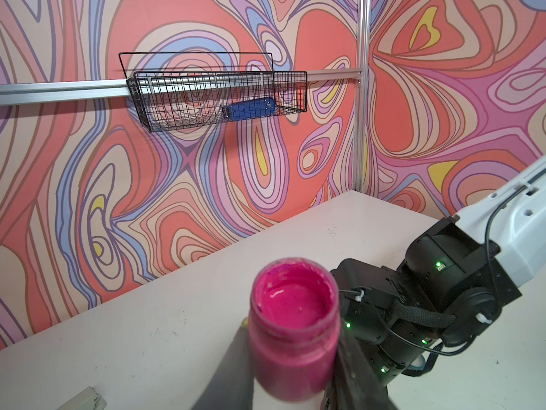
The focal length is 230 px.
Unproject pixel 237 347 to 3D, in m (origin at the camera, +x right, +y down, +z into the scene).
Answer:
(-0.012, 0.045, 0.079)

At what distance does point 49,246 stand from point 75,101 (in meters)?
0.297

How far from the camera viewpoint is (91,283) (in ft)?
1.965

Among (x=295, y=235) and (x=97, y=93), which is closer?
(x=97, y=93)

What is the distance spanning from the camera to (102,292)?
617mm

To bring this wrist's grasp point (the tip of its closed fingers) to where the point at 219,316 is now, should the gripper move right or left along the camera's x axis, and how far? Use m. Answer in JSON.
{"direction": "left", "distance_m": 0.123}

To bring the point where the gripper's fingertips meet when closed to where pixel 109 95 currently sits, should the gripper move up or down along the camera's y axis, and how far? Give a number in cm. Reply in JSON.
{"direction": "up", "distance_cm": 25.7}

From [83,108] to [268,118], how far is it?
450 millimetres

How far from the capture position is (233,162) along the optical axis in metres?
0.713

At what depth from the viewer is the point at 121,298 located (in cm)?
61.4

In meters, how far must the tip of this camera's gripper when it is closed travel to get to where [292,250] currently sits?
0.600

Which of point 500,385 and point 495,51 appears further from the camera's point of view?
point 495,51

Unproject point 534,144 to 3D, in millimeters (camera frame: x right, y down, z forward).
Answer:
(653, -141, 521)

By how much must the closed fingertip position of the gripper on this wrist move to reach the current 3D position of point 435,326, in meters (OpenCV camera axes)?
(0.142, 0.056, 0.106)

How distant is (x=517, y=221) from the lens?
0.621 feet

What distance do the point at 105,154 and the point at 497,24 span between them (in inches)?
38.56

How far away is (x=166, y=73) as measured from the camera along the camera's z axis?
1.786ft

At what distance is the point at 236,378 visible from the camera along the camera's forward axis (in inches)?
2.74

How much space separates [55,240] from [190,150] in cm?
34.3

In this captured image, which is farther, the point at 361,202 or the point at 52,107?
the point at 361,202

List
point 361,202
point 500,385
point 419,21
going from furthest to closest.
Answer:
point 361,202 → point 419,21 → point 500,385

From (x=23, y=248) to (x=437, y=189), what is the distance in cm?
111.8

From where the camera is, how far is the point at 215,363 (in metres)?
0.431

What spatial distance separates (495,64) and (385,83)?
0.315 meters

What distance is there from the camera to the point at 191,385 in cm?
40.6

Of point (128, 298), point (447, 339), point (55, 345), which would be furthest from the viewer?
point (128, 298)

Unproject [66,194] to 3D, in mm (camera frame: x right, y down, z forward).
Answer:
(-442, -21, 530)
